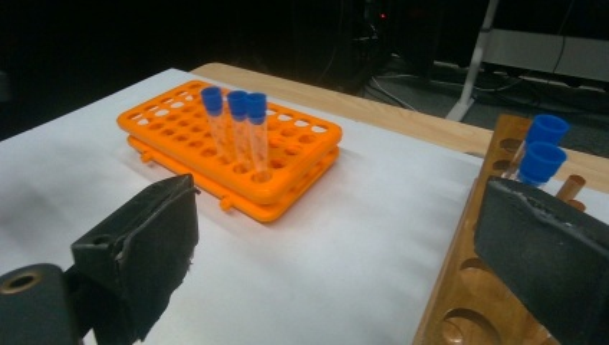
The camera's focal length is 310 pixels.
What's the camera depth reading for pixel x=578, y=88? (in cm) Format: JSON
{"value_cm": 168.1}
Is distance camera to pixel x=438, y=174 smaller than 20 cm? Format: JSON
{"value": false}
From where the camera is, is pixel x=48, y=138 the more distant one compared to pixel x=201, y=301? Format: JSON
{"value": true}
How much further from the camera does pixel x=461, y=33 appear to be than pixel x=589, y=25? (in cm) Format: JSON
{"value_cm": 43.2}
